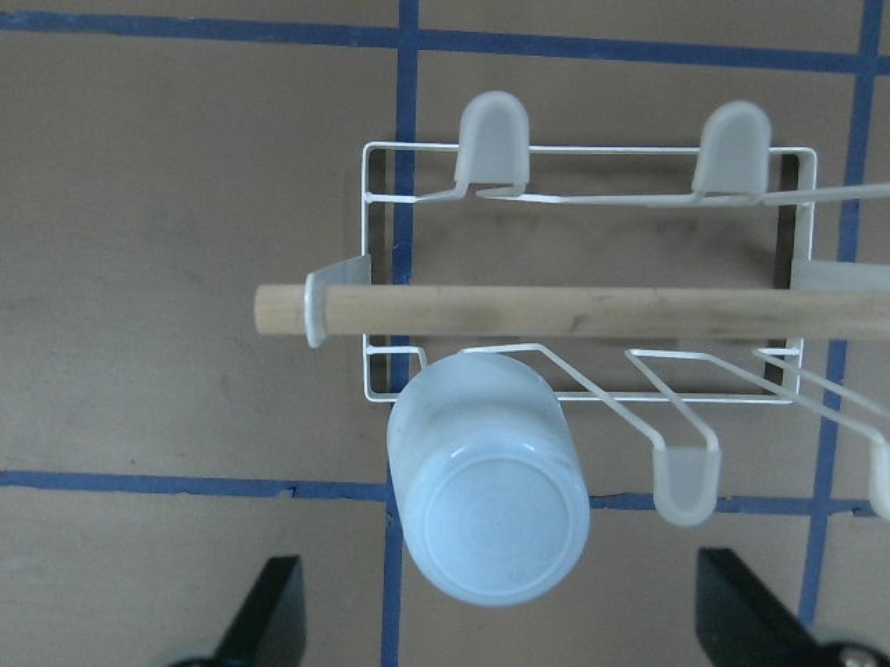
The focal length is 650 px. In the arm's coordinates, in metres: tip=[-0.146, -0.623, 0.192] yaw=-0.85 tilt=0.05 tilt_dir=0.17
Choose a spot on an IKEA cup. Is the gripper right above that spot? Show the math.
IKEA cup: at (486, 509)
Going straight down, the gripper lands at: (485, 521)
Offset right in the image ≈ -0.001 m
Offset up in the image ≈ 0.003 m
Image right, in the arm's axes = (cos(yaw), sin(yaw)) = (cos(-0.85), sin(-0.85)) = (0.660, -0.751)
Image up, in the arm's axes = (-sin(yaw), cos(yaw)) = (0.751, 0.660)
Move = offset right × image right + offset up × image up = -0.001 × (0.660, -0.751) + 0.003 × (0.751, 0.660) = (0.002, 0.003) m
Goal = tip + move = (-0.146, -0.623) + (0.002, 0.003) = (-0.144, -0.620) m
Distance to move = √(0.002² + 0.003²) = 0.004 m
Lined up (within 0.02 m)? 0.004 < 0.02, so yes
